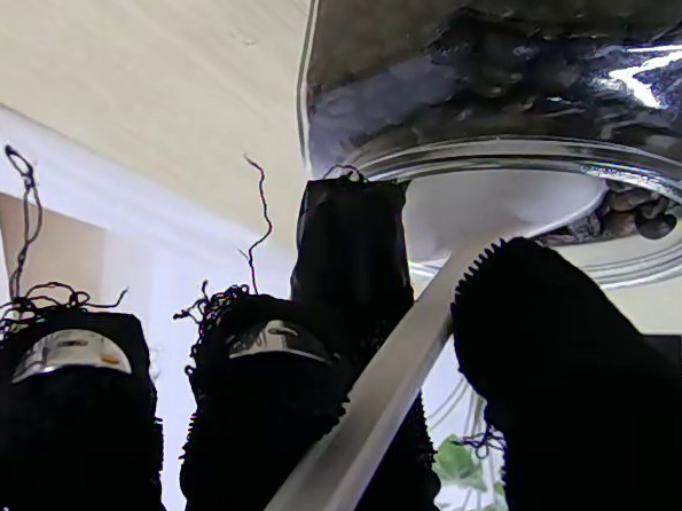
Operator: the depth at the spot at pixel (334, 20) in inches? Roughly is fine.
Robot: About 6 inches
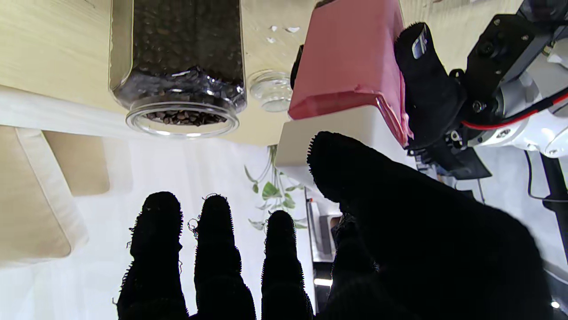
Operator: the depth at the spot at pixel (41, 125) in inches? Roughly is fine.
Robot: About 16 inches
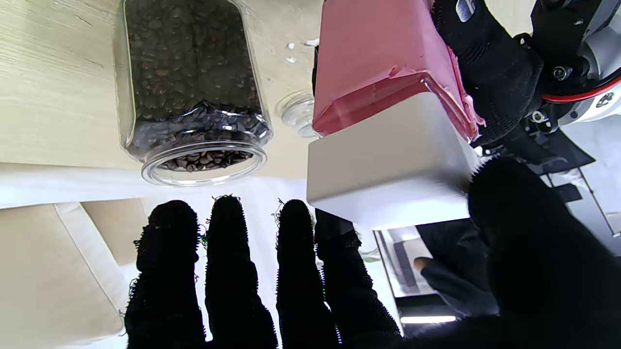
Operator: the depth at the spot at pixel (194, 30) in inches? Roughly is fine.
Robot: About 7 inches
